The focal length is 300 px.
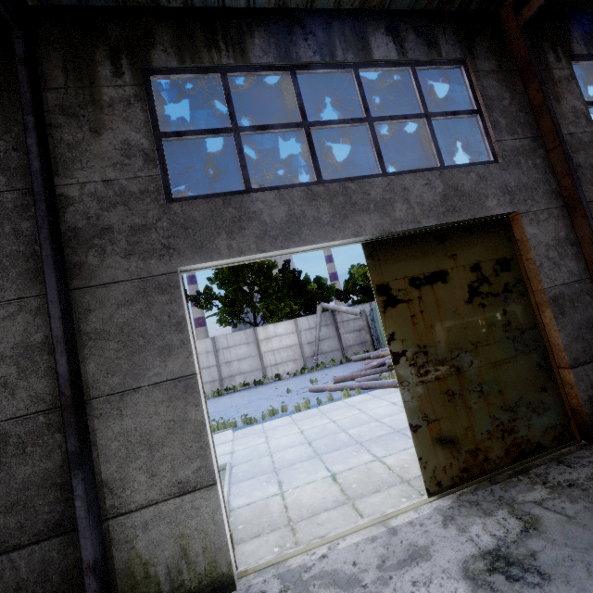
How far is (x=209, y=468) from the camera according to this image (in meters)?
3.58

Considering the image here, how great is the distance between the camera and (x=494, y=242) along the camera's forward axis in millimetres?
5145

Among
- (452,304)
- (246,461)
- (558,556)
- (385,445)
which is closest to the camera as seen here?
(558,556)

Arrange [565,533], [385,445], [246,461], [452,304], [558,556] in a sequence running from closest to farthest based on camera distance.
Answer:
[558,556] → [565,533] → [452,304] → [385,445] → [246,461]

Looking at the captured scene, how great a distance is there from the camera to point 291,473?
6.18 meters

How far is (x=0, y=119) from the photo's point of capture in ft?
12.3

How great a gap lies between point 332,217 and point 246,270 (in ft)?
62.6

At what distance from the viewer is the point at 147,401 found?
3.57 m

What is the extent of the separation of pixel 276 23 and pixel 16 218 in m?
4.76

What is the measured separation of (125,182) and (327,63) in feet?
12.3

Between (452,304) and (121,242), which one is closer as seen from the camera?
(121,242)

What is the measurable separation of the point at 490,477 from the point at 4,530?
610 centimetres

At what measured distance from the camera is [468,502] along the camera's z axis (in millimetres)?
3996

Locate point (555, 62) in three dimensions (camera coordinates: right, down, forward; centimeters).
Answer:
(509, -460, 583)

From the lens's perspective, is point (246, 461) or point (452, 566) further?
point (246, 461)

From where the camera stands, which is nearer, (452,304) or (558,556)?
(558,556)

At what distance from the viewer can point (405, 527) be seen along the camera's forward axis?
3807mm

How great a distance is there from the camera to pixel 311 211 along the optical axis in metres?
4.36

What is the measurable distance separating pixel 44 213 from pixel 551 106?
807cm

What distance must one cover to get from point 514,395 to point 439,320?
171 cm

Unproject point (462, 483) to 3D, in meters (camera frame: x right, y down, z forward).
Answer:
(2.45, 2.75, 4.36)

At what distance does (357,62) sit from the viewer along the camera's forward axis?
4996 millimetres

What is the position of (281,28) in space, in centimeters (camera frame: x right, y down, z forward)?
(-25, -431, 477)
